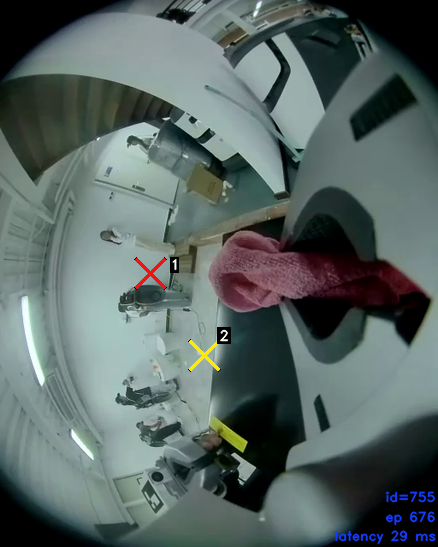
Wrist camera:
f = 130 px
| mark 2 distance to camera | 2.15 meters |
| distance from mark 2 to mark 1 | 2.16 meters |
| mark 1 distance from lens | 2.88 meters |
